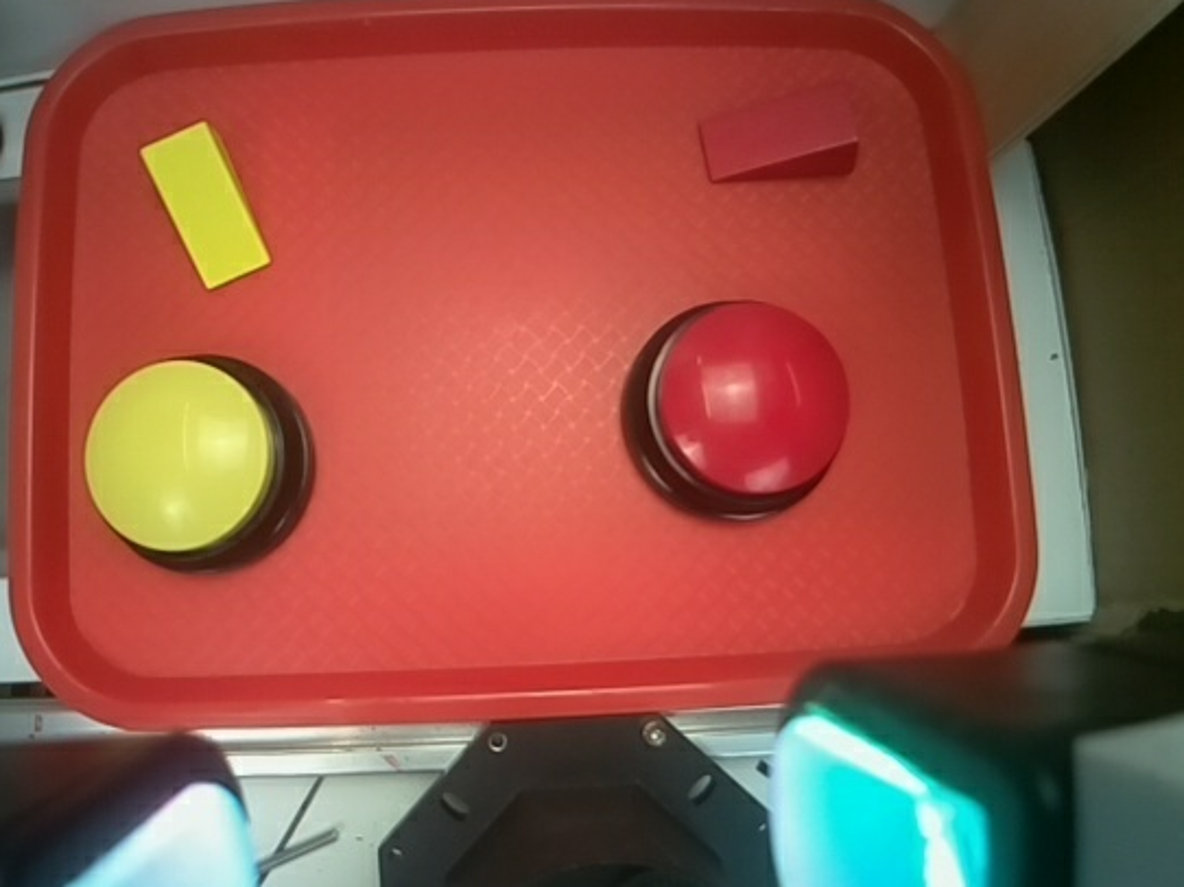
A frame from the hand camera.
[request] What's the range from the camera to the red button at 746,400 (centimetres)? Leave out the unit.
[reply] 27.2
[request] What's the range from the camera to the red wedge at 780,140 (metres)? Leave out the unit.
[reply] 0.303
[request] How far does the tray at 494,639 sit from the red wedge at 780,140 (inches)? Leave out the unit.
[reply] 9.7
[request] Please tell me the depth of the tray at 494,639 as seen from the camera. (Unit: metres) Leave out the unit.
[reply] 0.295
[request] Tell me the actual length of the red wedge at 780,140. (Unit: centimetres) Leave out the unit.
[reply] 6.4
